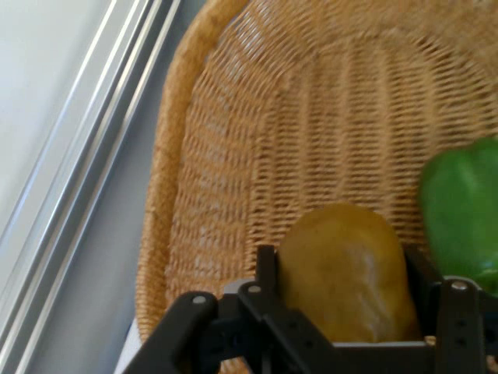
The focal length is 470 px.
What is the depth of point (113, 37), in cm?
51.6
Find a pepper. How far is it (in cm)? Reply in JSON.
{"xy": [463, 214], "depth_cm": 24.6}
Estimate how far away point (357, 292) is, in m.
0.147
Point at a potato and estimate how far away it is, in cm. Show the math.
Position in the image: (348, 274)
Endpoints: (281, 287), (405, 266)
Apparent size = √((405 - 281)² + (287 - 266)²) = 126 px
Real size ≈ 4.2 cm
Distance = focal length · real size / apparent size = 470 · 4.2 / 126 = 15.7 cm
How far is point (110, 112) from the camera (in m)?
0.490
